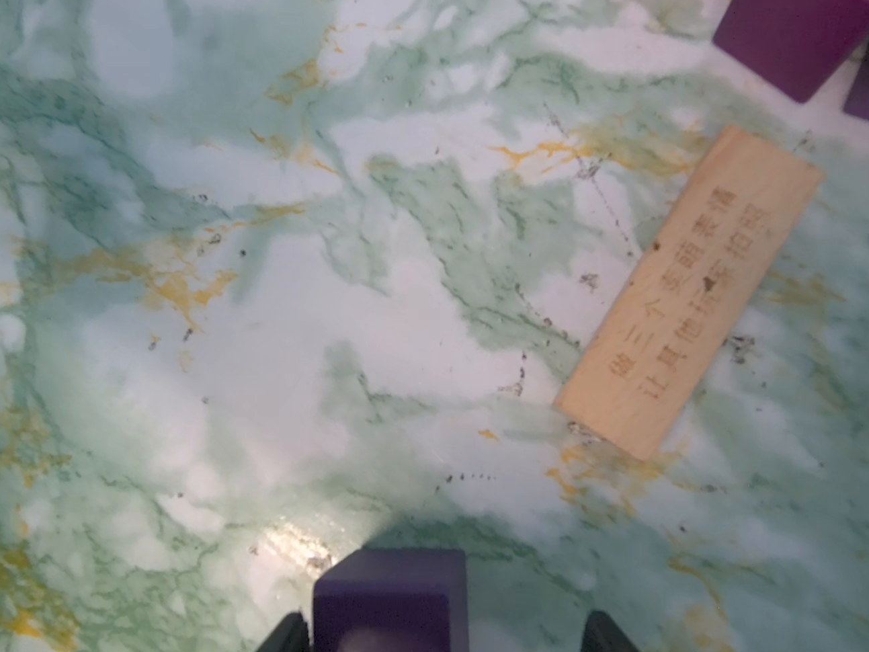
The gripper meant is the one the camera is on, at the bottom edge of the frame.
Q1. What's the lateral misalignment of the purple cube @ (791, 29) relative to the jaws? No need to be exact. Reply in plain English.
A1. Something like 84 millimeters to the right.

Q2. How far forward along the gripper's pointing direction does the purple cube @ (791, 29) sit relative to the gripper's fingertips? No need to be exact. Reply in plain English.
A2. 70 millimeters ahead.

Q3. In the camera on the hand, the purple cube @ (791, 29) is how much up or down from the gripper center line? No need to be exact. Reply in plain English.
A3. Moving 110 millimeters up aligns it.

